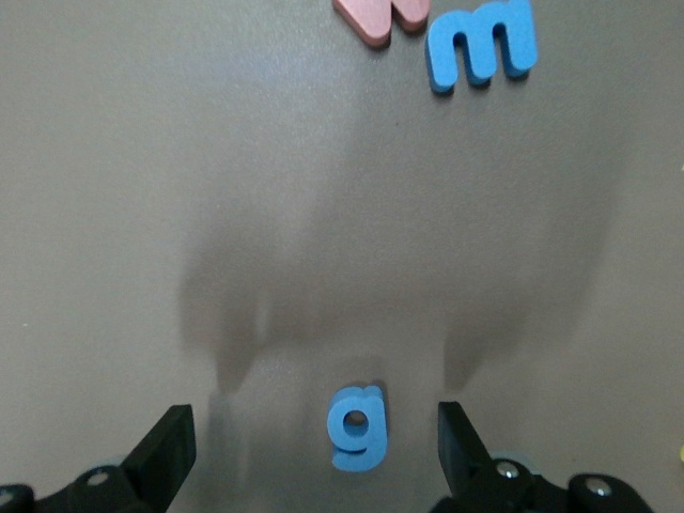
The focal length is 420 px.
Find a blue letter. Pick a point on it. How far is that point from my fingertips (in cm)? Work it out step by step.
Where the fingertips would meet: pixel (317, 408), depth: about 16.4 cm
Blue letter: pixel (454, 27), depth: about 14.2 cm
Ahead = object depth - fingertip depth = 14.2 - 16.4 = -2.2 cm
Right of the fingertips: about 4.9 cm
Down from the fingertips: about -14.0 cm
Total distance = sqrt(ahead^2 + right^2 + down^2) = sqrt((-2.2)^2 + 4.9^2 + (-14.0)^2) = 15.0 cm
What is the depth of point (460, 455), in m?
0.120
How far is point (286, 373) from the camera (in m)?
0.170
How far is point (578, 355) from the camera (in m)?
0.167
